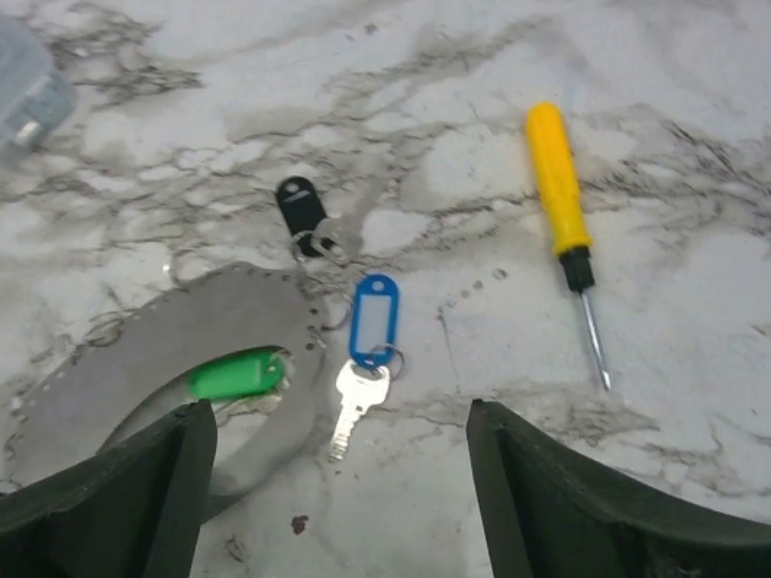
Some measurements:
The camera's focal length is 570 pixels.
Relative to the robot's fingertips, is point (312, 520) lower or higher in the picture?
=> lower
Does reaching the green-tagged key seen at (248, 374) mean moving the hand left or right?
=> left
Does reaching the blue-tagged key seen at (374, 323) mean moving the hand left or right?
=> right
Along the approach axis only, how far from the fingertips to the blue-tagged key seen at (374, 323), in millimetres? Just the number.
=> 109
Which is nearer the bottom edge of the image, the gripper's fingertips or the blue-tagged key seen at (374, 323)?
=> the gripper's fingertips
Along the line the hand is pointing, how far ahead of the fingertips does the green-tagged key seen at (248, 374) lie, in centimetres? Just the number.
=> 9.2
